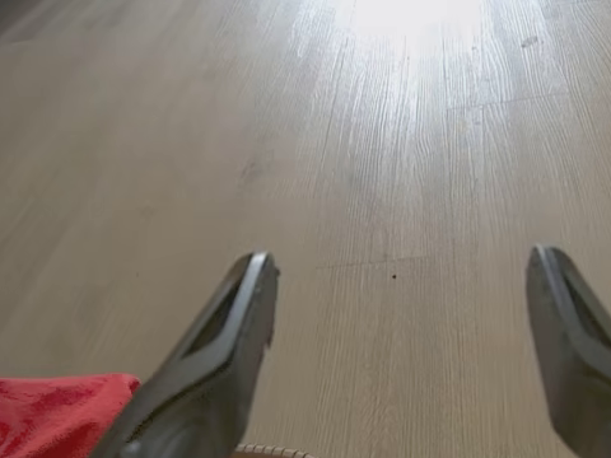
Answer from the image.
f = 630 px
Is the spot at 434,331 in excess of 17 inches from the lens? yes
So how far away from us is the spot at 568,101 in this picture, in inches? 31.8 inches
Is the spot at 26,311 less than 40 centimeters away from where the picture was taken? no
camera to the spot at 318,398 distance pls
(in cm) 60.3 centimeters
